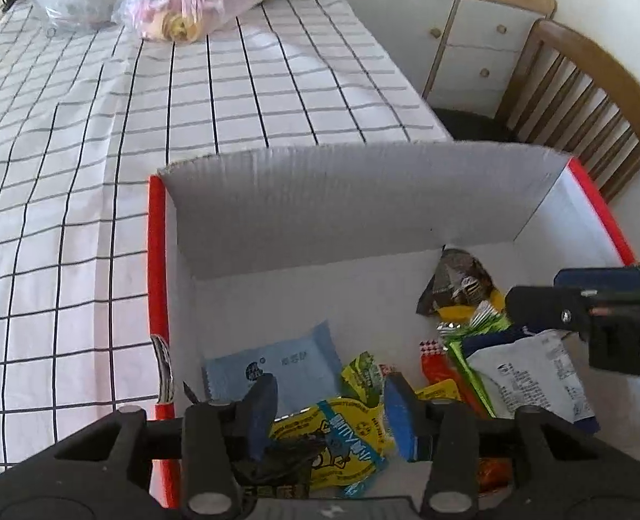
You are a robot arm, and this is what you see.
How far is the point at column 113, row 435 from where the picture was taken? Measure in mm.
81 millimeters
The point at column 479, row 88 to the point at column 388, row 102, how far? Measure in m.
0.678 meters
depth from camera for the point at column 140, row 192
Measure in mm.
329 millimeters
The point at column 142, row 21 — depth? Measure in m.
0.463 meters
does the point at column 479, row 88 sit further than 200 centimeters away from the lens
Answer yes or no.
No
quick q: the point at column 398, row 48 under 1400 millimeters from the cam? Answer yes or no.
Yes
